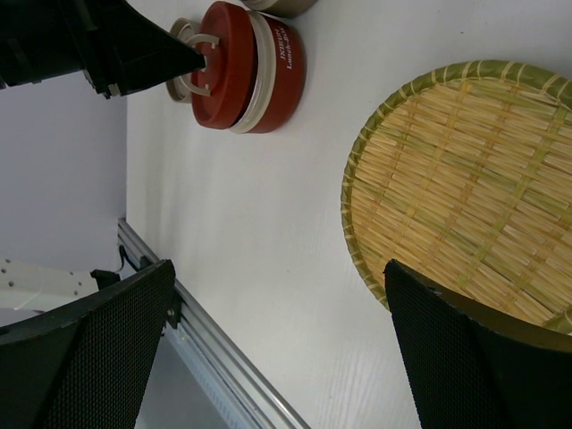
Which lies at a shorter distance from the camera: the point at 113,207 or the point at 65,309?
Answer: point at 65,309
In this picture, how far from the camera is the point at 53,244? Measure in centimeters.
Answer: 84.0
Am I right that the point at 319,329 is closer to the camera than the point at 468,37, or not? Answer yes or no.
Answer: no
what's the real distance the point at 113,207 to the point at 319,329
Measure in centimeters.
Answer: 73.9
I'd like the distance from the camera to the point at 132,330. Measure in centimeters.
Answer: 10.7
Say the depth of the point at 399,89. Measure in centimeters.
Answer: 23.8
